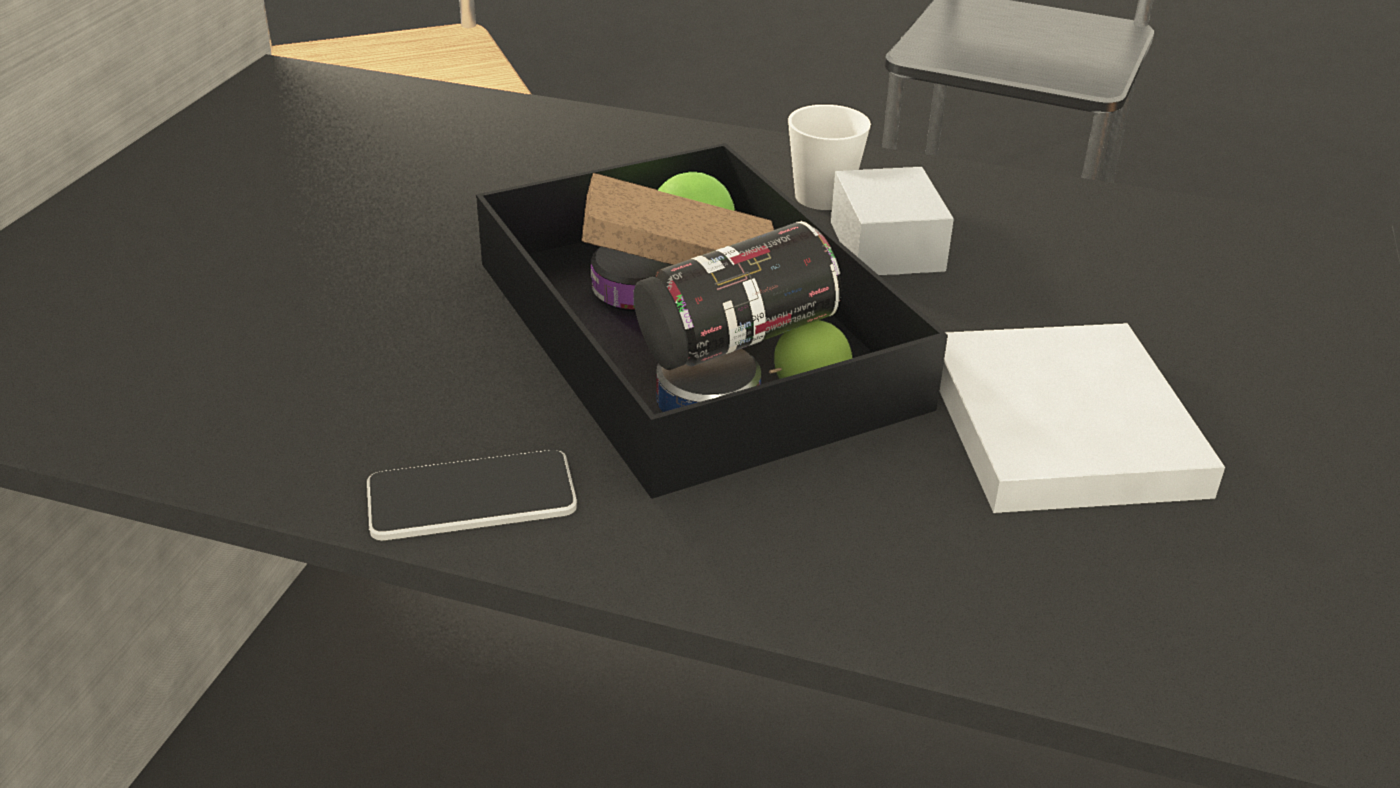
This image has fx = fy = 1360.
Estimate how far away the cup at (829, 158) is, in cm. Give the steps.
True size ≈ 11.1 cm
Edges: (829, 105), (829, 209)
Size in pixels = 209 − 105 = 104 px
Depth = focal length × true size / size in pixels = 1360 × 11.1 / 104 = 145.2 cm
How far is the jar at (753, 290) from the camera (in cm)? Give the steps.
True size ≈ 16.1 cm
Edges: (641, 330), (836, 262)
Size in pixels = √((836 − 641)² + (330 − 262)²) = 207 px
Depth = focal length × true size / size in pixels = 1360 × 16.1 / 207 = 105.8 cm
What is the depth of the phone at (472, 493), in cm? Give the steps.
True size ≈ 15.0 cm
Edges: (368, 507), (571, 480)
Size in pixels = √((571 − 368)² + (507 − 480)²) = 205 px
Depth = focal length × true size / size in pixels = 1360 × 15.0 / 205 = 99.5 cm
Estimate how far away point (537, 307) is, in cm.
116.4
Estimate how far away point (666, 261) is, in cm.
112.8
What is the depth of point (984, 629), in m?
0.919
